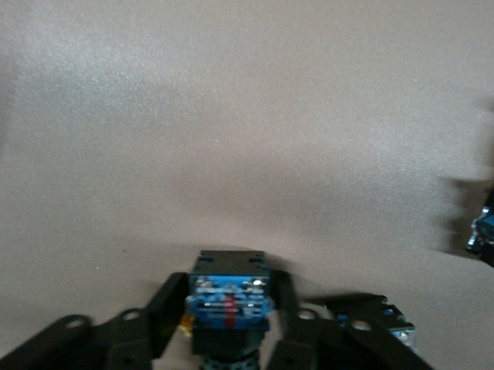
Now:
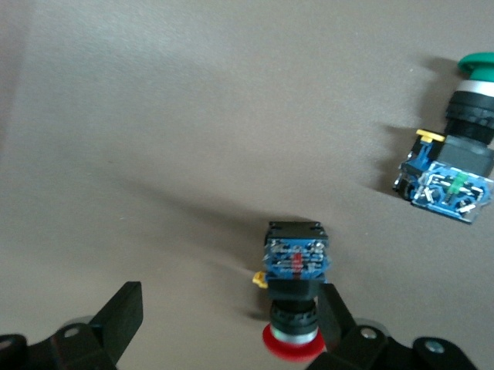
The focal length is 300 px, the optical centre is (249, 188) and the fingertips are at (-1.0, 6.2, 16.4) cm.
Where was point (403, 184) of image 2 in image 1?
[480, 245]
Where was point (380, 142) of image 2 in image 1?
[447, 199]
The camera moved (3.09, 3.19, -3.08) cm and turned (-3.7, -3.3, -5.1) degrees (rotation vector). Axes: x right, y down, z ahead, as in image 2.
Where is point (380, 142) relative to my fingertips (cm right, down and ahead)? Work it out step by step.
In image 1: (447, 199)
Lens distortion: small
Corrected for the turn = (447, 199) rotated by (3.7, 3.3, 5.1) degrees = (471, 199)
Disparity in x = 471 - 380 = 91 px
Pixels from centre = 471 - 249 = 222 px
Depth = (focal length · move right - pixels from centre · move ahead) / disparity = (300 · 3.09 - 222 · (-3.08)) / 91 = (927 - (-683.76)) / 91 = 1610.76 / 91 = 17.7 cm
Right of the camera = (x - centre x) · depth / focal length = (380 - 249) · 17.7 / 300 = 7.7 cm
Down from the camera = (y - centre y) · depth / focal length = (142 - 188) · 17.7 / 300 = -2.7 cm
From the fingertips = (right, down, depth) - fingertips = (7.7, -2.7, 17.7) - (-1.0, 6.2, 16.4) = (8.7, -8.9, 1.3) cm
Between the fingers? no
